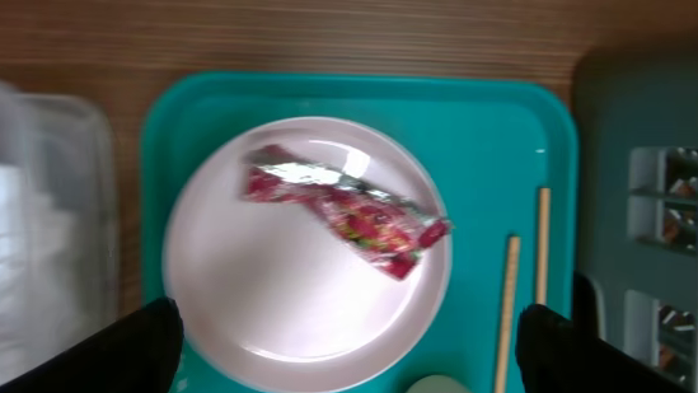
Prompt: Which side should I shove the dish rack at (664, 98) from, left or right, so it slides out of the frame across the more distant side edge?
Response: right

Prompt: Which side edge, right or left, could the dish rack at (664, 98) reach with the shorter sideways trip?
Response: right

